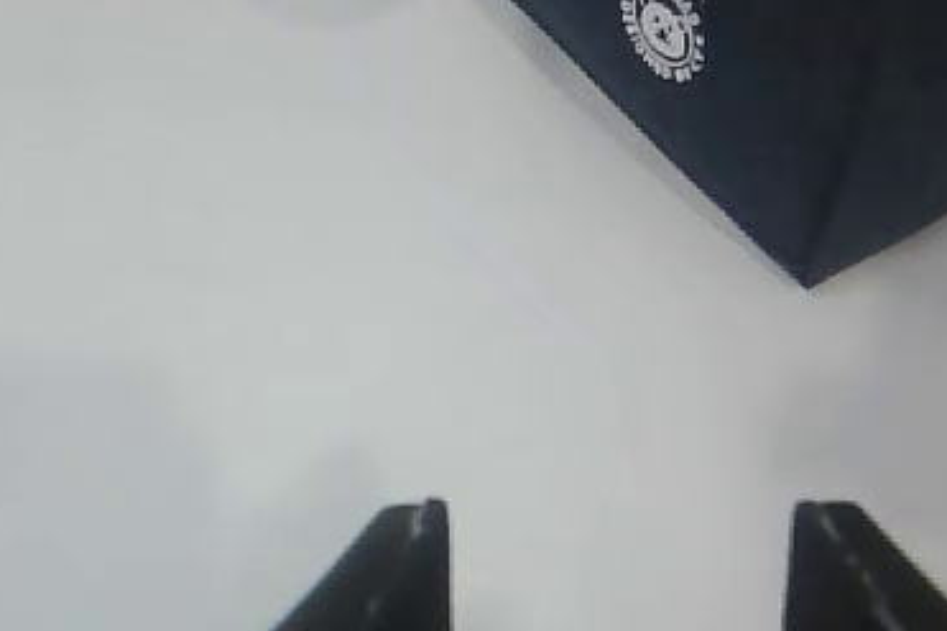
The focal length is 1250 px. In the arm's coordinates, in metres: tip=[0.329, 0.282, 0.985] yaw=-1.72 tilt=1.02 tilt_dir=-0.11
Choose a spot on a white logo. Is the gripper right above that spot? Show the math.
White logo: pixel (659, 16)
Spot straight below the gripper: below the picture
Offset right in the picture: about 0.005 m
Offset up in the picture: about 0.235 m
Picture right, in the arm's axes = (cos(yaw), sin(yaw)) = (cos(-1.72), sin(-1.72)) = (-0.149, -0.989)
Picture up, in the arm's axes = (-sin(yaw), cos(yaw)) = (0.989, -0.149)
Move = offset right * picture right + offset up * picture up = 0.005 * (-0.149, -0.989) + 0.235 * (0.989, -0.149) = (0.232, -0.040) m
Goal = tip + move = (0.329, 0.282) + (0.232, -0.040) = (0.561, 0.242) m
Length of the move = sqrt(0.232^2 + (-0.040)^2) = 0.235 m
Lined up (within 0.02 m)? 0.235 >= 0.02, so no
